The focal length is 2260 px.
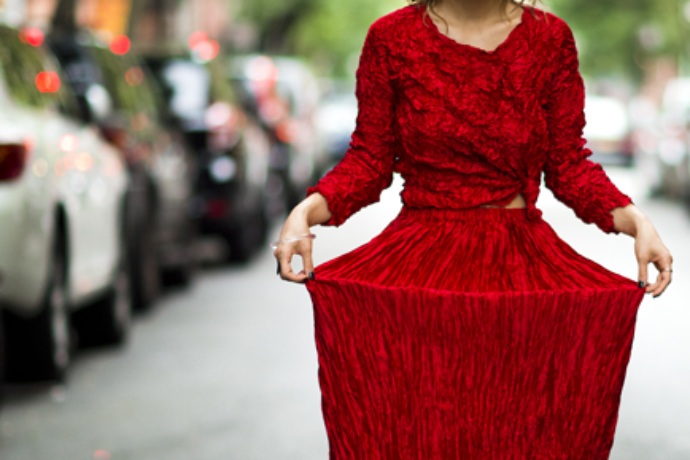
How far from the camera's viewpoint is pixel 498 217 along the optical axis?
485 centimetres

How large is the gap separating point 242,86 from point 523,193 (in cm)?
2075

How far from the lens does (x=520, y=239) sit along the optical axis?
482 centimetres

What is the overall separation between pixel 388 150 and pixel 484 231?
30 centimetres

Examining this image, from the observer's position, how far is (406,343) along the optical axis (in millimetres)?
4742

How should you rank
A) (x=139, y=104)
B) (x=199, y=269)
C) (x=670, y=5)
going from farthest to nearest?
(x=670, y=5), (x=199, y=269), (x=139, y=104)

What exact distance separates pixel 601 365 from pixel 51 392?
730cm

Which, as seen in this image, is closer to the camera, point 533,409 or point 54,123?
point 533,409

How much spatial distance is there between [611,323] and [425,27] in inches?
29.6

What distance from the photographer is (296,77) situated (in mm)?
33287

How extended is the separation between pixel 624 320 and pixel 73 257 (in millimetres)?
7636

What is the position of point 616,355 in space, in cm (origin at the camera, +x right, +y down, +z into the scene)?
(58, 27, 482)

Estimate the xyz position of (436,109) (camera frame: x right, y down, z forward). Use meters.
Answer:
(0.20, -0.26, 4.84)

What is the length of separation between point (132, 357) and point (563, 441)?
8764 mm

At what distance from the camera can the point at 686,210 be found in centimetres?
3117

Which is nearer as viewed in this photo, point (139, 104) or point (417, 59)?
point (417, 59)

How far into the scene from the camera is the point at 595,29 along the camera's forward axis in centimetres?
7452

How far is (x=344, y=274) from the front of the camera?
478cm

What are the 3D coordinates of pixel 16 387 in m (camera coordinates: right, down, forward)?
(-1.72, 0.83, 12.00)

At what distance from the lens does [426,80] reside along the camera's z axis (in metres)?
4.85

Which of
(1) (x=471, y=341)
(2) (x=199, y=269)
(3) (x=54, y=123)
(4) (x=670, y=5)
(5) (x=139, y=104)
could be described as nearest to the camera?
(1) (x=471, y=341)

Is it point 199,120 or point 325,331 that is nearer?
point 325,331

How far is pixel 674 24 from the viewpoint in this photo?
74366 mm
